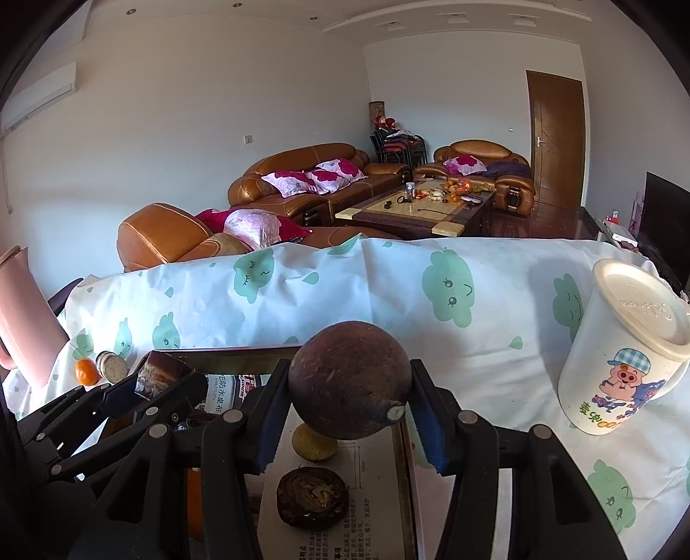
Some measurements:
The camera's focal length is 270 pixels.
(1) Between the spot at pixel (280, 275) and the spot at pixel (317, 131), which is further from where the shot was taken?
Options: the spot at pixel (317, 131) | the spot at pixel (280, 275)
Solution: the spot at pixel (317, 131)
(2) Report the depth value at the spot at pixel (153, 301).
Options: 25 cm | 38 cm
Solution: 25 cm
(3) How far is the spot at pixel (283, 472) from where the picture was taken?
Options: 13 cm | 28 cm
Solution: 13 cm
(4) Is the spot at pixel (356, 156) or the spot at pixel (340, 185) the nearer one?
Options: the spot at pixel (356, 156) | the spot at pixel (340, 185)
Solution: the spot at pixel (340, 185)
(5) Let me know the depth of the spot at pixel (304, 167).
Options: 262 cm | 181 cm
Solution: 262 cm
(6) How far is the spot at pixel (304, 167) to the spot at pixel (280, 275)?
Options: 280 cm | 72 cm | 36 cm | 141 cm
Solution: 280 cm
